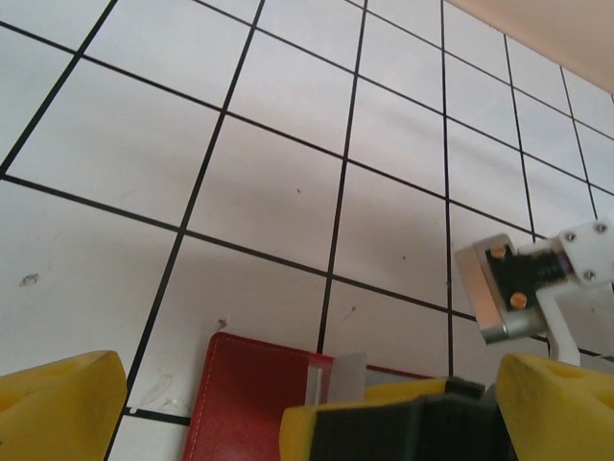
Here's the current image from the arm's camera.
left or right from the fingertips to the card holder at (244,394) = Left.
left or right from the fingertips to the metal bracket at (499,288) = Right.
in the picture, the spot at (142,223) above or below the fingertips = Above.
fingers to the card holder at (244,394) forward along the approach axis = 7.5 cm.
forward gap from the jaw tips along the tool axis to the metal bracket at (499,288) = 4.9 cm.
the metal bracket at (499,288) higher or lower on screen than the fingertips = Higher.
